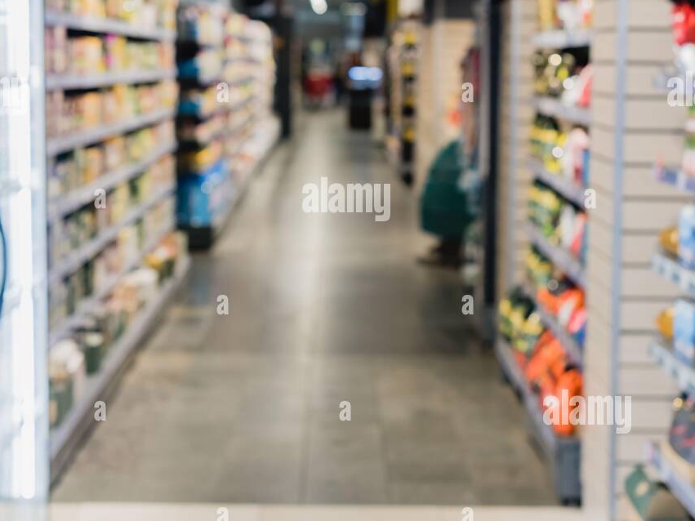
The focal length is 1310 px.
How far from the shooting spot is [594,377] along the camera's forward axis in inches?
197

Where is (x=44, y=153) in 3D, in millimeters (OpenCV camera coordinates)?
(-1041, -369, 4485)

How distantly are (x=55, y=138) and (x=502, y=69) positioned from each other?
3.16 meters

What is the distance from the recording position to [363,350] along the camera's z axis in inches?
336

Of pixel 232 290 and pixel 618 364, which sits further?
pixel 232 290

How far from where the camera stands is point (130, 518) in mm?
5194

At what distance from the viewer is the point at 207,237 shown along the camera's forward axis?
12.7 meters

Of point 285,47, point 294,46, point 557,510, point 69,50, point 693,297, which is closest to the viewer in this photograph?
point 693,297

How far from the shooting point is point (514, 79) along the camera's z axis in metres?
7.80

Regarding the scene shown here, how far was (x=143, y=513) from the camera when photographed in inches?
207

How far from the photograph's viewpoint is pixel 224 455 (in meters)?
6.17

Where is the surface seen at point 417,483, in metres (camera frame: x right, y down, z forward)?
(0.31, 0.98, 5.76)

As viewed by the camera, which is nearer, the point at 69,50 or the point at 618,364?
the point at 618,364

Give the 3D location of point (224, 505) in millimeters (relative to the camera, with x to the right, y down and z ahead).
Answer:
(-509, 1012, 5413)

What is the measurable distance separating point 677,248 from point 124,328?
4395mm

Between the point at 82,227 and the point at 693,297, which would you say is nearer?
the point at 693,297

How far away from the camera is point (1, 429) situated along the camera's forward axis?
4.20 metres

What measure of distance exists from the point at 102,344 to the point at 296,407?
1.11m

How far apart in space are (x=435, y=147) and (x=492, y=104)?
6370 mm

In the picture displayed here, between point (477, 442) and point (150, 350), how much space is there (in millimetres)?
2771

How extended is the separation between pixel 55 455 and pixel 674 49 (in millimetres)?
3153

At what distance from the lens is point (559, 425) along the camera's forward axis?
5651 millimetres

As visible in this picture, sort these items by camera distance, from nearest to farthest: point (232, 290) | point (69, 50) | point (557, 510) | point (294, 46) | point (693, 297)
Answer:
point (693, 297) → point (557, 510) → point (69, 50) → point (232, 290) → point (294, 46)
